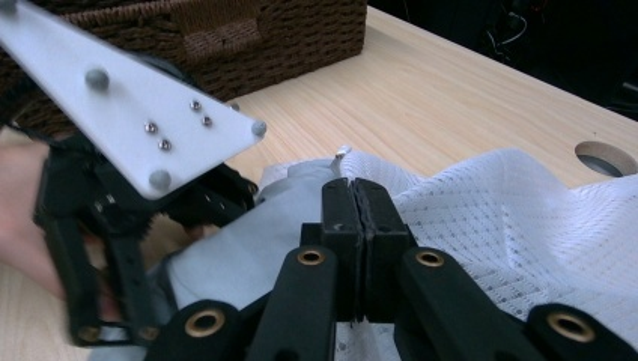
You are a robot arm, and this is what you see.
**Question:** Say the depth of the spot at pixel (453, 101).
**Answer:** Approximately 0.363 m.

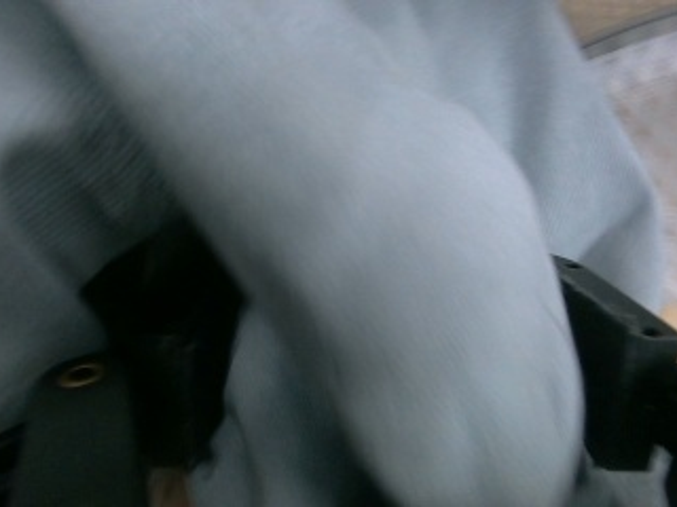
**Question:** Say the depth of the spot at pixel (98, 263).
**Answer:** Approximately 0.087 m.

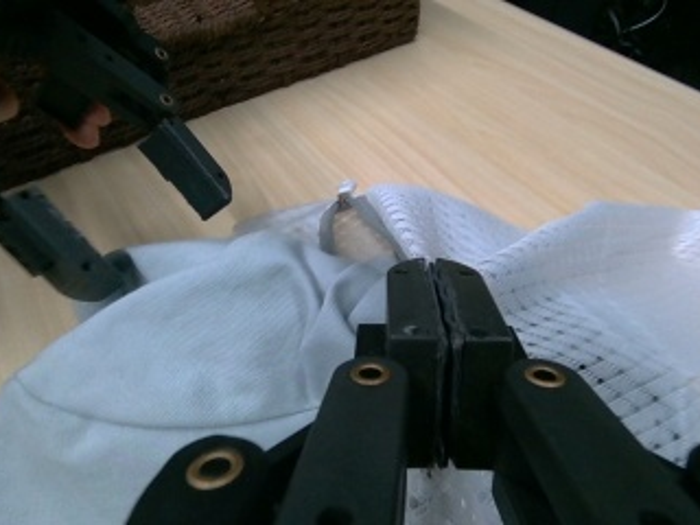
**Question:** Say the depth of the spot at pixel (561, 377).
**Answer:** Approximately 0.067 m.

